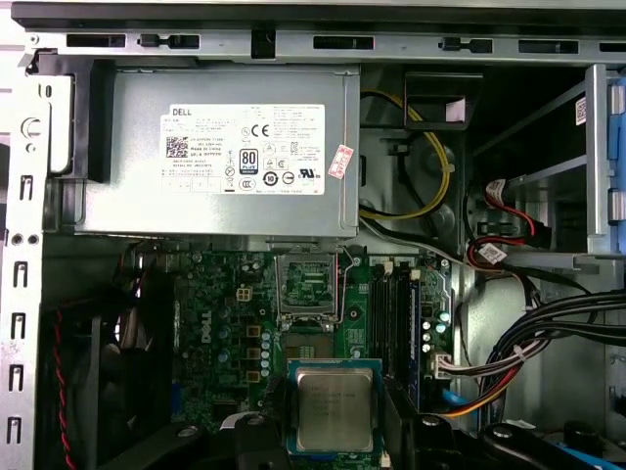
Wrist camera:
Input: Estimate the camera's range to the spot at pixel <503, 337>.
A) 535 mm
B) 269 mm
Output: B)
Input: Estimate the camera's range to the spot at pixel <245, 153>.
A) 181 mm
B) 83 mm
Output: A)
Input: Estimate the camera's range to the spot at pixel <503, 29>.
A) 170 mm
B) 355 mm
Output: A)
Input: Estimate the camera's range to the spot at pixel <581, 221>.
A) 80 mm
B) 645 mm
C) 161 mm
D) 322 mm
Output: D)
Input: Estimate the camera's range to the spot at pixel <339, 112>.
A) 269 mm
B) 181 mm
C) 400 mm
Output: B)
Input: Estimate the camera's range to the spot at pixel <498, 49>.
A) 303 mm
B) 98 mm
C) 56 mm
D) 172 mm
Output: D)
